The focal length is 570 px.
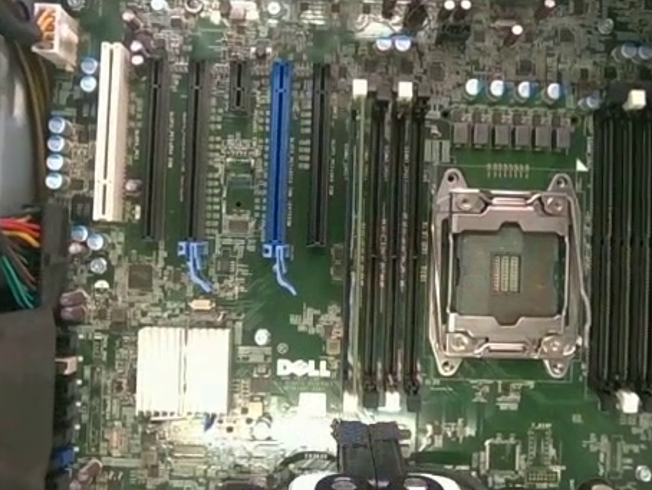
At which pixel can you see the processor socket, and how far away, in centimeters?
[510,266], 28.3 centimeters

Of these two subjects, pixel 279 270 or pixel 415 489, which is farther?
pixel 279 270

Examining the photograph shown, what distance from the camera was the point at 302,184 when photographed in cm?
28.6

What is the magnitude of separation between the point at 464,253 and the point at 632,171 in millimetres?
98

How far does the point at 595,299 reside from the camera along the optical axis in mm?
282

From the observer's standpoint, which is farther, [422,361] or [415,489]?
[422,361]

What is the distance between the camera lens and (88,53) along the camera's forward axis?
286mm

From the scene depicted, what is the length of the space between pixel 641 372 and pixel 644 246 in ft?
0.210

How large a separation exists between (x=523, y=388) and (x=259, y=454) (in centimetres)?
13.7

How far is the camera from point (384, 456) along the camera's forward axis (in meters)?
0.122

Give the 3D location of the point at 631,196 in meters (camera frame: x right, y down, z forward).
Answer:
(0.158, -0.025, 0.286)

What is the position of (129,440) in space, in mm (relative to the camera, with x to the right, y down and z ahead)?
(-98, 98, 286)

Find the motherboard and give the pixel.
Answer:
[254,252]

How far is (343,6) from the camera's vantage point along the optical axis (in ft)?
0.940

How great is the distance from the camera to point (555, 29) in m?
0.287

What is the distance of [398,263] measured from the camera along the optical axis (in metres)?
0.284

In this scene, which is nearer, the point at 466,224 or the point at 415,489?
the point at 415,489

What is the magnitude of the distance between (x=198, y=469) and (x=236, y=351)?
0.062 meters

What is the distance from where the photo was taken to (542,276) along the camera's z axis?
284 millimetres
